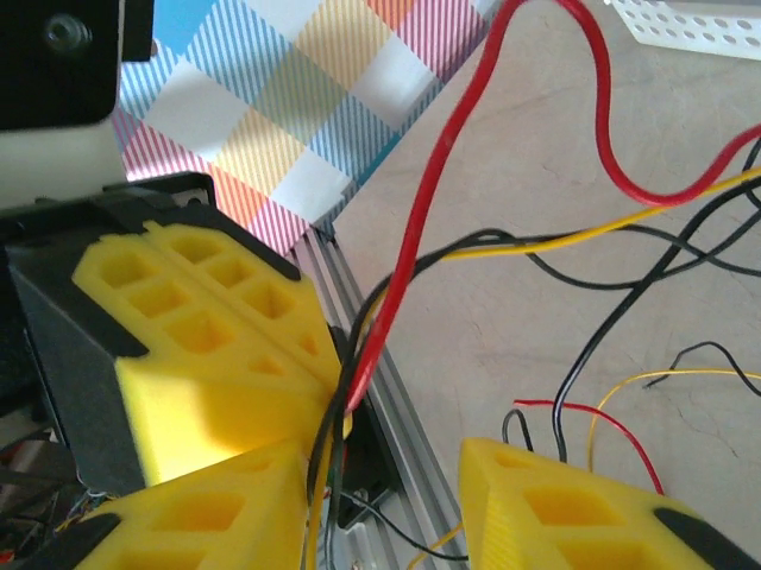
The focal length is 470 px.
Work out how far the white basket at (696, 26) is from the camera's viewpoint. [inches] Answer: 11.7 inches.
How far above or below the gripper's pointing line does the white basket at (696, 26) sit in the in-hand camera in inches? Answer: 3.6 inches up.
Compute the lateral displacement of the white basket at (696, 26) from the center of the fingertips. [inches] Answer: 8.0 inches right.
